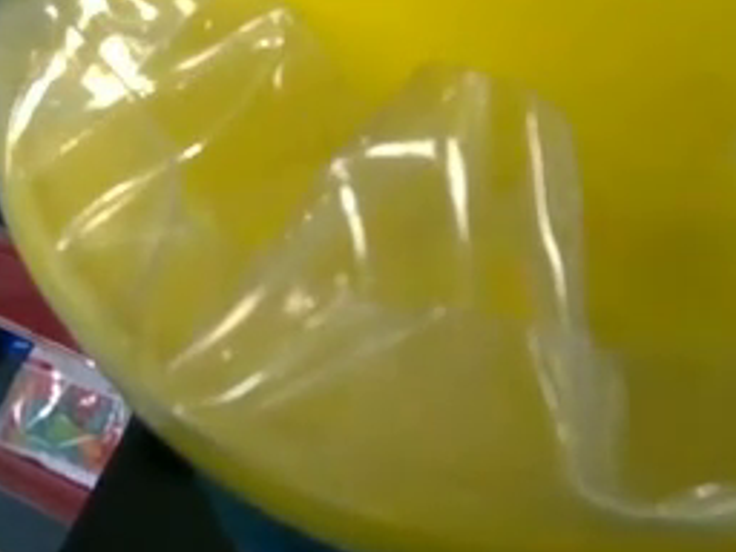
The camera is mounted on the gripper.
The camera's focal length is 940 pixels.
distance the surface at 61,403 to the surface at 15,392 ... 44 mm.
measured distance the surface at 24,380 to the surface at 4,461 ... 64 mm.
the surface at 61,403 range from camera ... 766 mm.
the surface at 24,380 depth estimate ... 779 mm.
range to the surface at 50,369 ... 777 mm.
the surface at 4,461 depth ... 772 mm.
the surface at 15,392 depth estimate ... 779 mm.
